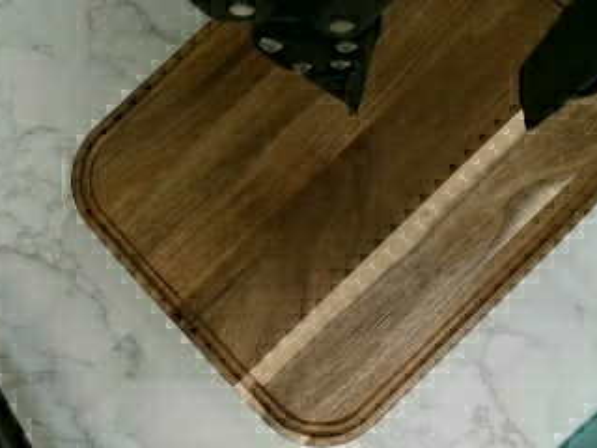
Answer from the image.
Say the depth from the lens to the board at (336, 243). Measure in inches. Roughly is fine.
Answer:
17 in.
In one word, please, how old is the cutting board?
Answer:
Unknown
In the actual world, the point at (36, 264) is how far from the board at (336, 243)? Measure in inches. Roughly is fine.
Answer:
9 in.
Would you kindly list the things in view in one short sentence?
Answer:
In view are a wooden cutting board, a marble-patterned surface, black gripper parts, a dark edge at the lower left and a bit of something teal at the lower right.
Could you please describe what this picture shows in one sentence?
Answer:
A wooden cutting board with rounded corners and a groove around its edge lies on a white, grey-veined marble-patterned surface, with black gripper parts reaching in from the top.
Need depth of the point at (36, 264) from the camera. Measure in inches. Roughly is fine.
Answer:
18 in.
